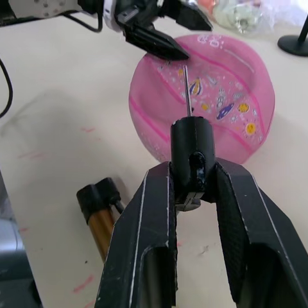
**From where this photo was taken, how far away is the hose near x=192, y=158? Report lengths in centimeters. Round it. Say it as you would aloud.**
nine centimetres

**Tell me if the hand pump near x=100, y=214 is nearer to the camera than 50 centimetres.**
yes

**Would you say pixel x=98, y=209 or pixel x=242, y=188 is farther from the camera?**
pixel x=98, y=209

**Which is more close to camera, the ball near x=212, y=97 or pixel x=188, y=26?**
the ball near x=212, y=97

**Quick check: how far is the ball near x=212, y=97 from the hand pump near x=100, y=214? Report lengths in centimeters. Round it. Say it as you would aloud.**
eighteen centimetres

